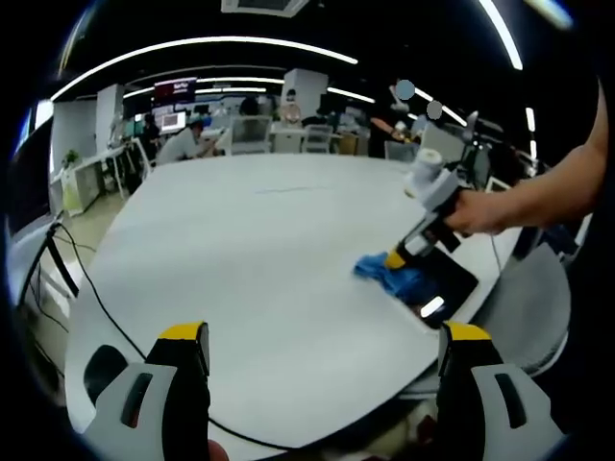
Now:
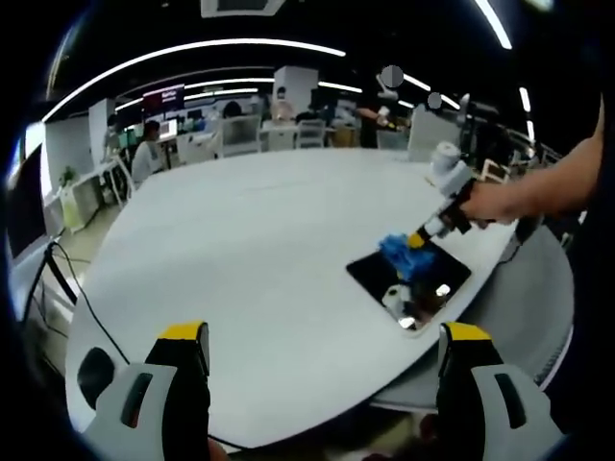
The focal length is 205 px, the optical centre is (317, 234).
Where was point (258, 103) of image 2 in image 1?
[266, 103]
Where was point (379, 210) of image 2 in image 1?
[394, 220]
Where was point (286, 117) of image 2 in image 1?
[295, 120]
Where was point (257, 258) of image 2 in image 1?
[285, 258]
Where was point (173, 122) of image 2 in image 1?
[182, 114]
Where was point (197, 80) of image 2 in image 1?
[208, 74]
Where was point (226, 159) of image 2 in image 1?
[233, 157]
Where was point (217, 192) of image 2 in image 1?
[234, 189]
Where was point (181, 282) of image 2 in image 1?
[205, 278]
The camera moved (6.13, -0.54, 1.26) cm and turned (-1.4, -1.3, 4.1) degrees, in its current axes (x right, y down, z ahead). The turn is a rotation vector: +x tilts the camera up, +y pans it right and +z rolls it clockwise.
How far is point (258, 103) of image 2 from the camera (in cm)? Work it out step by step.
In image 1: (266, 103)
Lens distortion: too large to triangulate
Depth by eye ≈ 395.1 cm
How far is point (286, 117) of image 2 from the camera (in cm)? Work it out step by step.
In image 1: (295, 120)
Lens distortion: too large to triangulate
Depth by eye ≈ 357.8 cm
